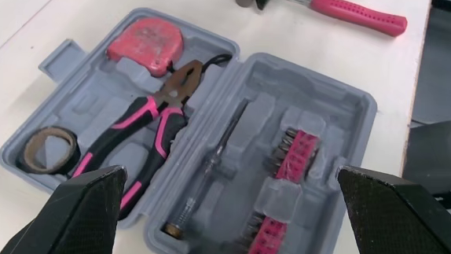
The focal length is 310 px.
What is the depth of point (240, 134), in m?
0.252
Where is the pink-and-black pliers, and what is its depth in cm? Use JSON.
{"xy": [165, 105], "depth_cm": 26.5}
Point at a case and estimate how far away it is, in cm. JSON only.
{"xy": [288, 95], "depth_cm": 27.4}
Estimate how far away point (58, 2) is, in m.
0.344
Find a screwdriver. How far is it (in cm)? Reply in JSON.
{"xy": [175, 227], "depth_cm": 21.5}
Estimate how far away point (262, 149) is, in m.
0.251
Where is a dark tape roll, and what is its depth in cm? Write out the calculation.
Position in the image: (28, 163)
Endpoints: (22, 150), (79, 150)
Span in the image = 79 - 22 = 57 px
Physical span ≈ 4.4 cm
Depth = focal length × physical span / span in the image = 310 × 4.4 / 57 = 23.9 cm
